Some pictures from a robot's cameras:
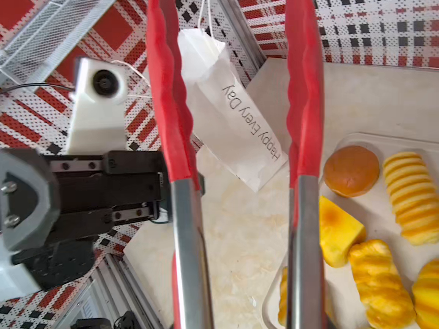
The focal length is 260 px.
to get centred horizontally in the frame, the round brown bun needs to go left.
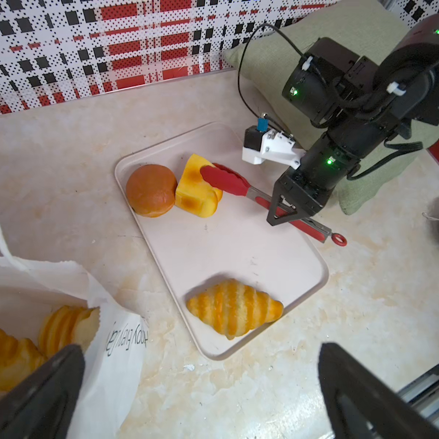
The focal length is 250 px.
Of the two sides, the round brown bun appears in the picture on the left.
